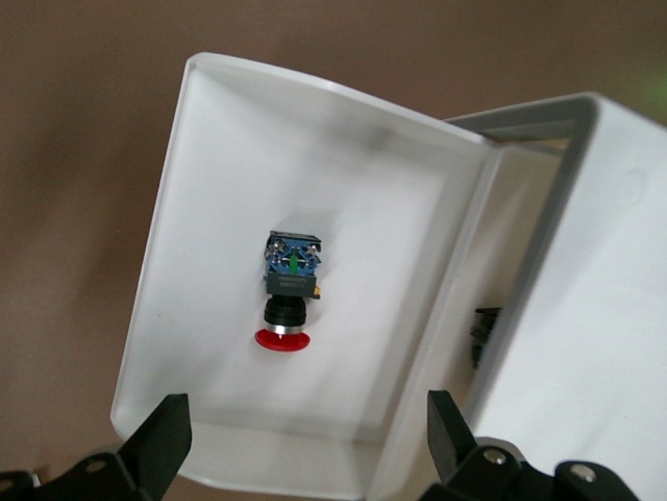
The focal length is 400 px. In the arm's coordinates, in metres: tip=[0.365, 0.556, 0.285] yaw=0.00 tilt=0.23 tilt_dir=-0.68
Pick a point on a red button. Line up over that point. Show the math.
Red button: pixel (290, 292)
Spot straight below the gripper: (286, 297)
Gap right in the picture ≈ 0.003 m
Gap up in the picture ≈ 0.004 m
Picture right, in the arm's axes = (cos(yaw), sin(yaw)) = (cos(0.00), sin(0.00)) = (1.000, 0.000)
Picture up, in the arm's axes = (-sin(yaw), cos(yaw)) = (0.000, 1.000)
Move = gap right · picture right + gap up · picture up = 0.003 · (1.000, 0.000) + 0.004 · (0.000, 1.000) = (0.003, 0.004) m
New position = tip + move = (0.365, 0.556) + (0.003, 0.004) = (0.368, 0.560) m
Distance to move = √(0.003² + 0.004²) = 0.005 m
Already lined up (within 0.02 m)? 0.005 < 0.02, so yes
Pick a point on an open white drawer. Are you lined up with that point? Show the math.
Open white drawer: pixel (199, 219)
Spot straight below the gripper: (286, 297)
Gap right in the picture ≈ -0.054 m
Gap up in the picture ≈ 0.053 m
Picture right, in the arm's axes = (cos(yaw), sin(yaw)) = (cos(0.00), sin(0.00)) = (1.000, 0.000)
Picture up, in the arm's axes = (-sin(yaw), cos(yaw)) = (0.000, 1.000)
Move = gap right · picture right + gap up · picture up = -0.054 · (1.000, 0.000) + 0.053 · (0.000, 1.000) = (-0.054, 0.053) m
New position = tip + move = (0.365, 0.556) + (-0.054, 0.053) = (0.311, 0.609) m
Distance to move = √((-0.054)² + 0.053²) = 0.076 m
Lined up (within 0.02 m)? 0.076 ≥ 0.02, so no
